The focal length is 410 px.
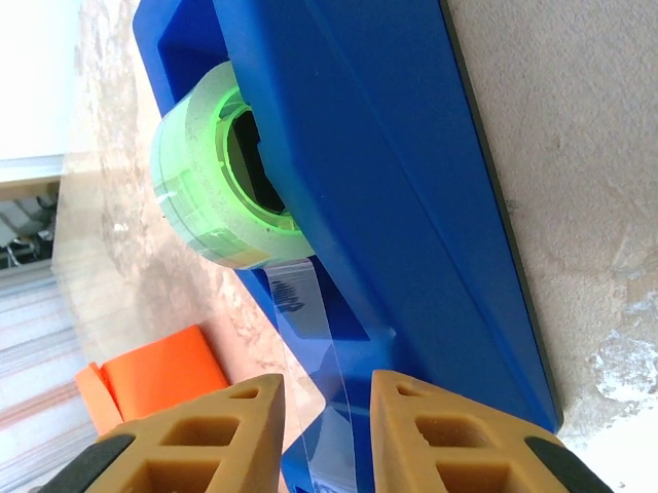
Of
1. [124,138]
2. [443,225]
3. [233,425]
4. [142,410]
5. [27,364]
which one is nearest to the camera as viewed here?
[233,425]

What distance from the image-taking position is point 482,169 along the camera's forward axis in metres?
0.109

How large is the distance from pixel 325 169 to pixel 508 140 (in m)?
0.062

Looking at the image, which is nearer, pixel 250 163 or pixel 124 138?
pixel 250 163

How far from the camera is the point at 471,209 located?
0.340 ft

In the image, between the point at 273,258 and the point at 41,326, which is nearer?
the point at 273,258

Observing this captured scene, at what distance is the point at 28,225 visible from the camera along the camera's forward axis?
270.5 centimetres

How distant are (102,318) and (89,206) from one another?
19.2 cm

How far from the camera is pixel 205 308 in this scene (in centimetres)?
29.5

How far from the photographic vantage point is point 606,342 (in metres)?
0.107

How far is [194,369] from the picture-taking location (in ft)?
0.911

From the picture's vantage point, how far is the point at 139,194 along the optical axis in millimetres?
336

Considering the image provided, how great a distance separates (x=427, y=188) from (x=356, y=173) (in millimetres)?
21

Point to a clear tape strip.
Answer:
[319, 329]

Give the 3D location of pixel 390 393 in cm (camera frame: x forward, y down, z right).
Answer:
(7.9, 2.9, 1.2)

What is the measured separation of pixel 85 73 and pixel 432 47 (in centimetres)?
36.8

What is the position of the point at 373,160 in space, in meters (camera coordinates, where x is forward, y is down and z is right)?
(0.086, -0.018, 0.010)

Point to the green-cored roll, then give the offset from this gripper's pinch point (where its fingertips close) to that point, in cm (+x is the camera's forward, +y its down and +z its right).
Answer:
(205,195), offset (-1.6, -4.3, -2.4)

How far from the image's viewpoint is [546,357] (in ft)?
0.377
